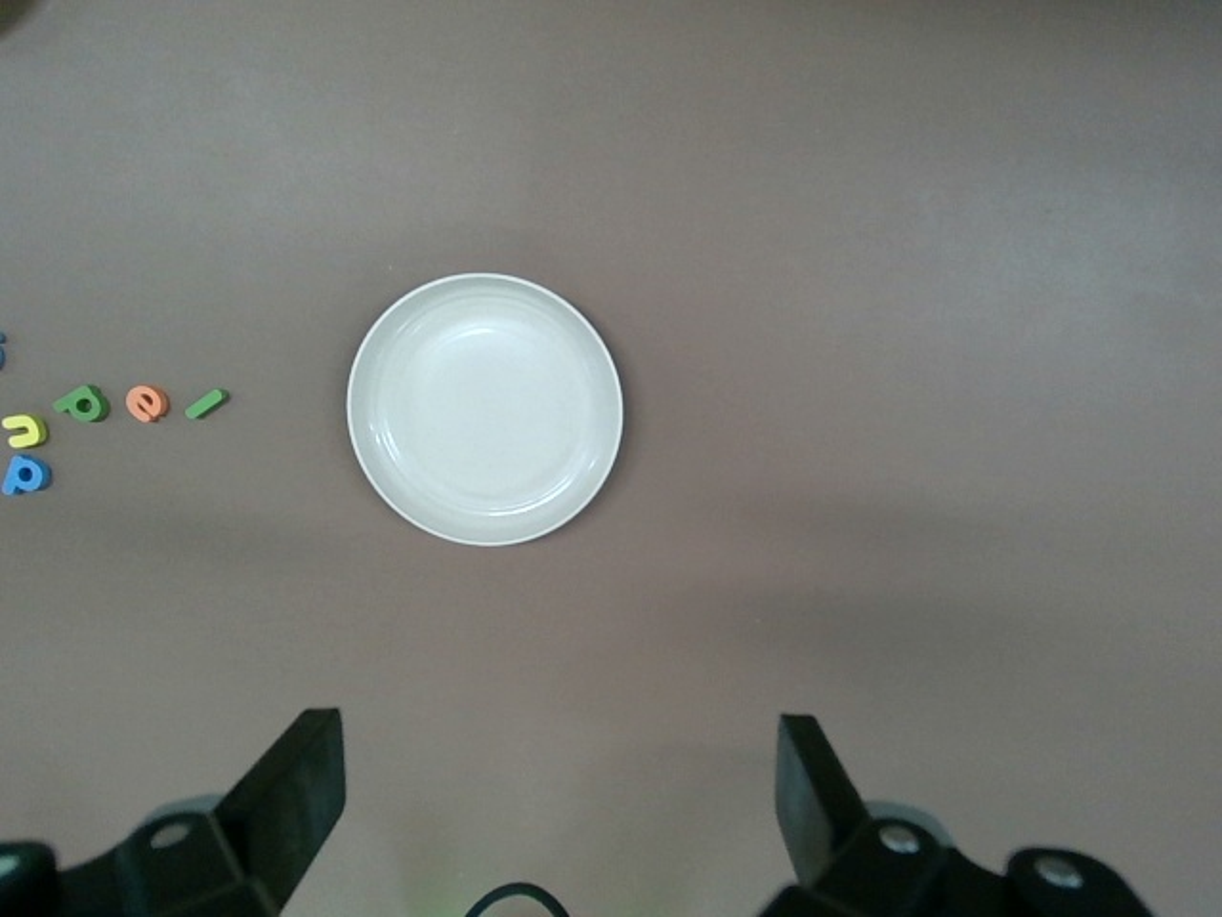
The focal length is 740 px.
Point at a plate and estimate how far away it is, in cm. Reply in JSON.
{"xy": [485, 400], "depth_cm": 55.2}
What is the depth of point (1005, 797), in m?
0.624
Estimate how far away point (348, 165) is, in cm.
52.2
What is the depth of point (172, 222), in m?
0.528
